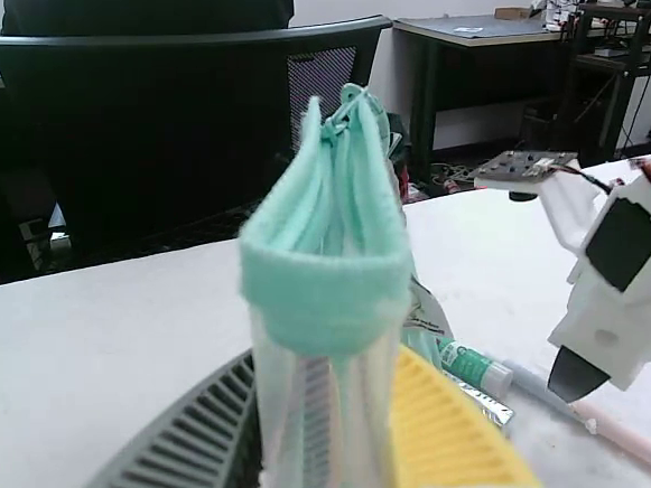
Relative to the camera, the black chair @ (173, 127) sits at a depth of 62.9 cm.
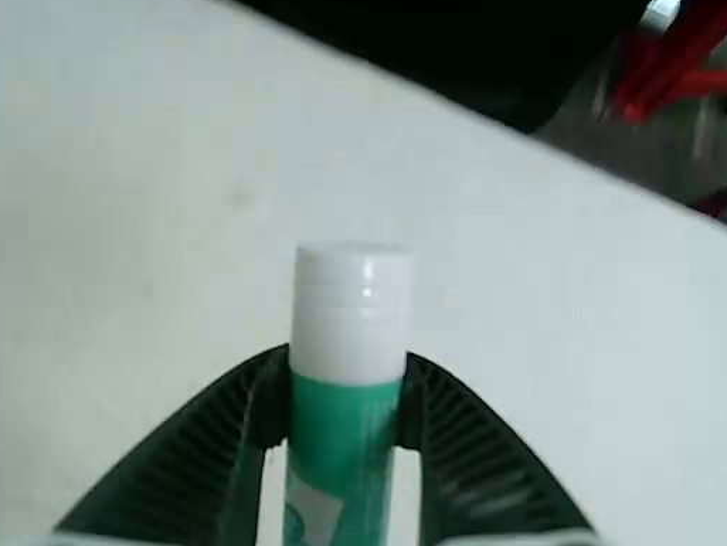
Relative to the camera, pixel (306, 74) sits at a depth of 35.5 cm.
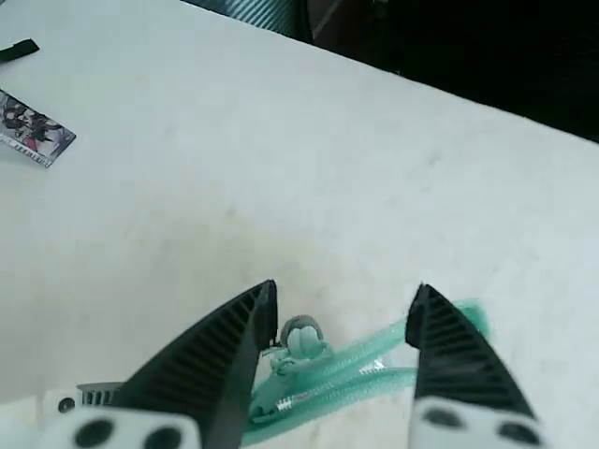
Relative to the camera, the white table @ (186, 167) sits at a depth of 43.9 cm.
